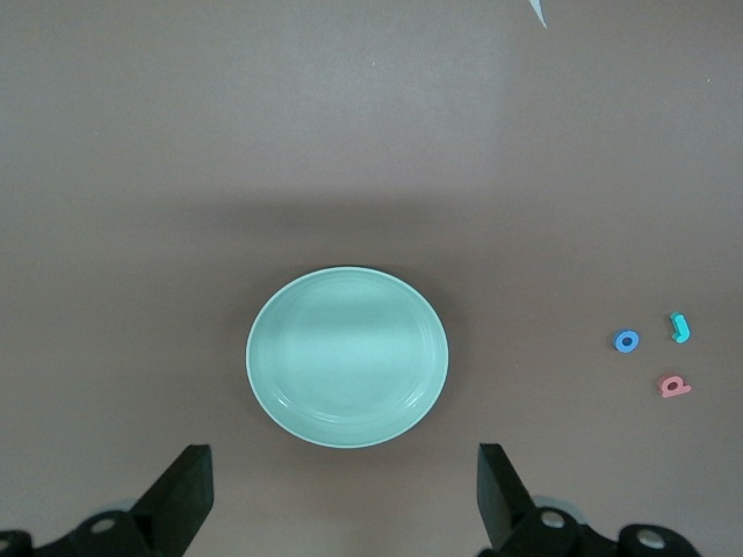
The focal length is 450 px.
the green plate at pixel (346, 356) left or right of hand = left
remaining stroke from fingertips to the green plate (millimetres) = 296
